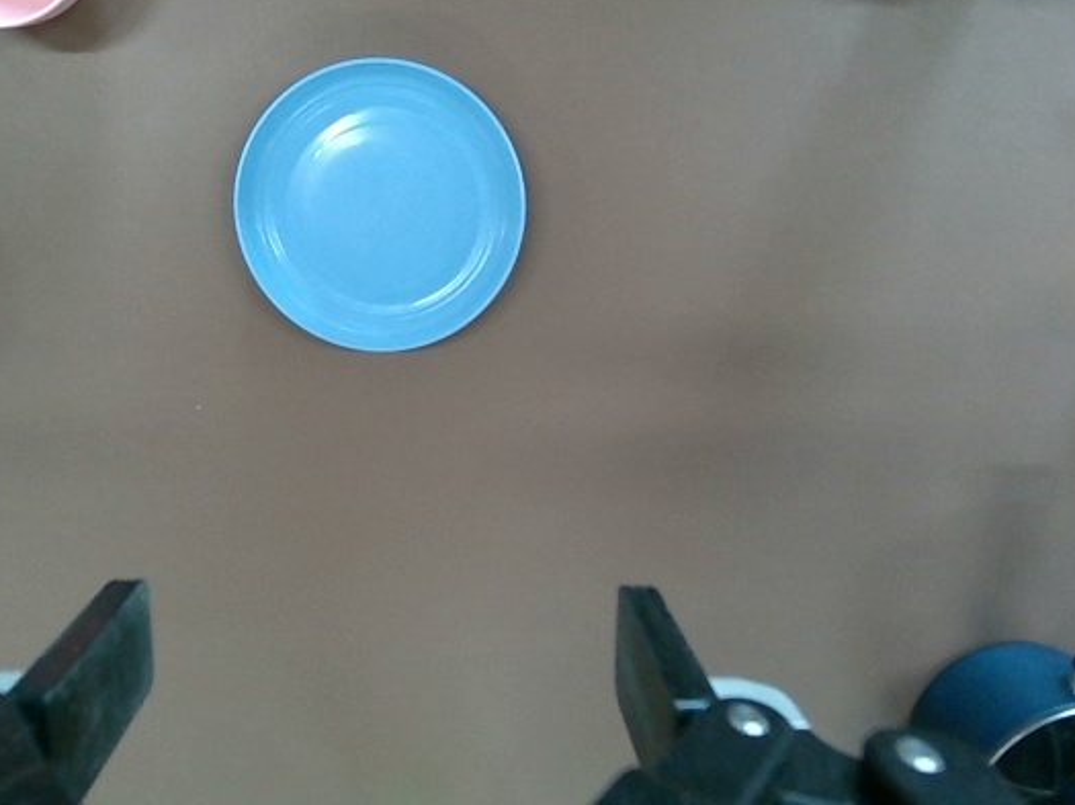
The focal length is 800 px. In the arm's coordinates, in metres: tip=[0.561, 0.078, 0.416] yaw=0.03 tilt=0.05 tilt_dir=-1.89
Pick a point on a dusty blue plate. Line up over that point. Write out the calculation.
Dusty blue plate: pixel (381, 205)
Going straight down, the gripper lands at: (432, 307)
Offset right in the image ≈ -0.035 m
Offset up in the image ≈ 0.072 m
Image right, in the arm's axes = (cos(yaw), sin(yaw)) = (cos(0.03), sin(0.03)) = (1.000, 0.030)
Image up, in the arm's axes = (-sin(yaw), cos(yaw)) = (-0.030, 1.000)
Move = offset right · image right + offset up · image up = -0.035 · (1.000, 0.030) + 0.072 · (-0.030, 1.000) = (-0.037, 0.071) m
New position = tip + move = (0.561, 0.078) + (-0.037, 0.071) = (0.524, 0.149) m
Length of the move = √((-0.037)² + 0.071²) = 0.080 m
Lined up before moving (within 0.02 m)? 0.080 ≥ 0.02, so no
